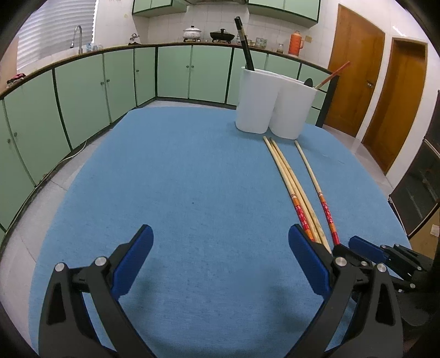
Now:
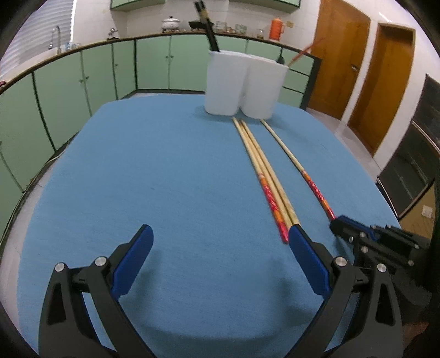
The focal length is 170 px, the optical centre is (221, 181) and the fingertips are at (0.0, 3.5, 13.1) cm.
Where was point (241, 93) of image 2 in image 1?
[272, 112]
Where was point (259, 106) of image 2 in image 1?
[288, 126]
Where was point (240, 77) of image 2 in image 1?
[273, 97]
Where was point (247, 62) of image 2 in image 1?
[281, 83]
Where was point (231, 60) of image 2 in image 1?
[266, 80]
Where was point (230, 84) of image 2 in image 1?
[263, 103]
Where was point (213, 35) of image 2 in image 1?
[250, 55]
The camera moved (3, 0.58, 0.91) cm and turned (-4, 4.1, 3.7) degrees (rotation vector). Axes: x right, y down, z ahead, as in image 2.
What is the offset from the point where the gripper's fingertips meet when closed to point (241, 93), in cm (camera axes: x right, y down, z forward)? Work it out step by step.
Match in image 1: (272, 112)
Lens distortion: too large to triangulate
Estimated depth: about 28.4 cm
Right of the camera: about 3.6 cm
Down from the camera: about -16.3 cm
From the fingertips = (right, down, depth) - fingertips = (3.6, -16.3, 28.4) - (0.0, 3.5, 13.1) = (3.6, -19.8, 15.3) cm
If I closed now, would that point be between the fingertips? no
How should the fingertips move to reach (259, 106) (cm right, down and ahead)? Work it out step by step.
Match in image 1: (288, 126)
Lens distortion: too large to triangulate
Estimated depth: about 30.1 cm
Right of the camera: about 7.3 cm
Down from the camera: about -14.4 cm
From the fingertips = (right, down, depth) - fingertips = (7.3, -14.4, 30.1) - (0.0, 3.5, 13.1) = (7.3, -17.9, 17.0) cm
If I closed now, would that point be between the fingertips? no
